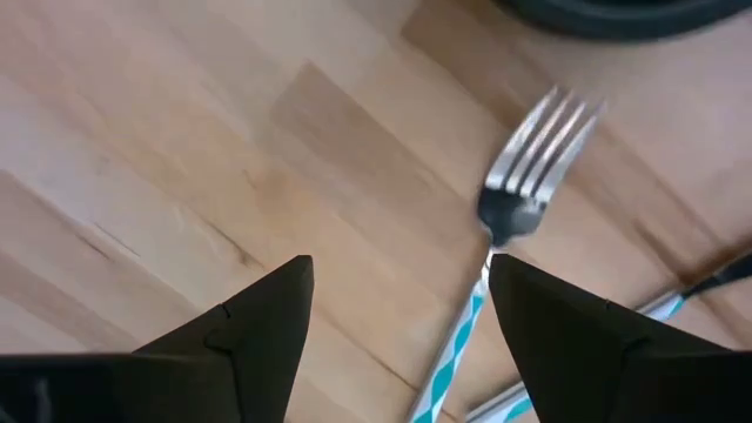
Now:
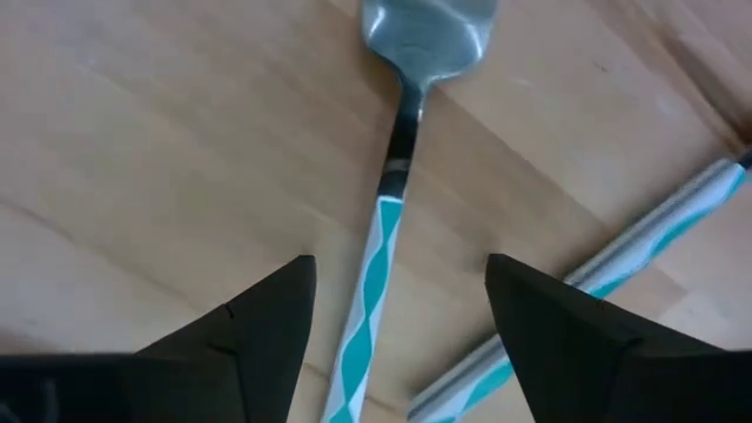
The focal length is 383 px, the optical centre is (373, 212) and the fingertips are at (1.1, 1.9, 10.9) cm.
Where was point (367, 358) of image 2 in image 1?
[447, 384]
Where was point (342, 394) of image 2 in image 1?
[429, 402]
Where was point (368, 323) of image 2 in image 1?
[453, 361]
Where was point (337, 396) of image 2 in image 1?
[425, 403]
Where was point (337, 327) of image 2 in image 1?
[431, 361]
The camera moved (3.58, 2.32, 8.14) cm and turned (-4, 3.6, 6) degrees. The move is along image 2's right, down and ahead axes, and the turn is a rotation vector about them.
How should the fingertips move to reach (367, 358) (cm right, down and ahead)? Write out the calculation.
Match in image 1: (447, 384)
Lens distortion: small
Without the rotation = (447, 384) rotated by (4, -3.6, -6) degrees = (436, 344)
Disparity in x = 436 - 367 = 69 px
Pixels from centre = 436 - 373 = 63 px
Depth = (focal length * move right - pixels from centre * move ahead) / disparity = (383 * 3.58 - 63 * 8.14) / 69 = (1371.14 - 512.82) / 69 = 858.32 / 69 = 12.4 cm
Right of the camera = (x - centre x) * depth / focal length = (367 - 373) * 12.4 / 383 = -0.2 cm
Down from the camera = (y - centre y) * depth / focal length = (358 - 212) * 12.4 / 383 = 4.7 cm
From the fingertips = (right, down, depth) - fingertips = (-0.2, 4.7, 12.4) - (1.1, 1.9, 10.9) = (-1.3, 2.8, 1.5) cm
Between the fingers? no
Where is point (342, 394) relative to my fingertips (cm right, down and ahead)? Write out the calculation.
Match in image 1: (429, 402)
Lens distortion: small
Without the rotation = (429, 402) rotated by (4, -3.6, -6) degrees = (421, 363)
Disparity in x = 421 - 342 = 79 px
Pixels from centre = 421 - 373 = 48 px
Depth = (focal length * move right - pixels from centre * move ahead) / disparity = (383 * 3.58 - 48 * 8.14) / 79 = (1371.14 - 390.72) / 79 = 980.42 / 79 = 12.4 cm
Right of the camera = (x - centre x) * depth / focal length = (342 - 373) * 12.4 / 383 = -1.0 cm
Down from the camera = (y - centre y) * depth / focal length = (394 - 212) * 12.4 / 383 = 5.9 cm
From the fingertips = (right, down, depth) - fingertips = (-1.0, 5.9, 12.4) - (1.1, 1.9, 10.9) = (-2.1, 4.0, 1.5) cm
Between the fingers? no
